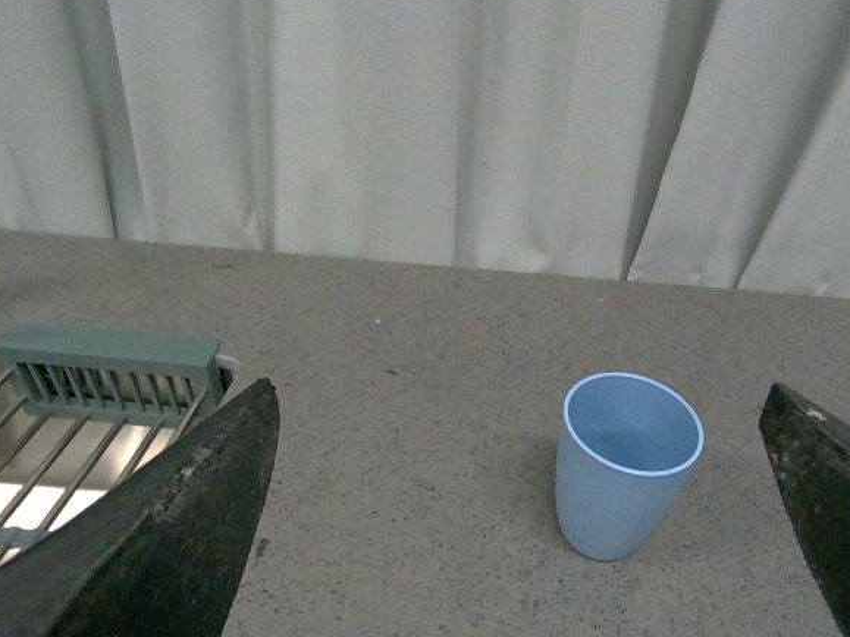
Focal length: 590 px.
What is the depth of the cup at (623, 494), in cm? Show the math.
True span ≈ 11.3 cm
Edges: (615, 559), (640, 376)
Apparent span = √((640 − 615)² + (559 − 376)²) = 185 px
Depth = focal length × true span / apparent span = 590 × 11.3 / 185 = 36.0 cm
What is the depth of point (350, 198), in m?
0.620
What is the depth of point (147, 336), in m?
0.488
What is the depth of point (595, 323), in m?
0.580
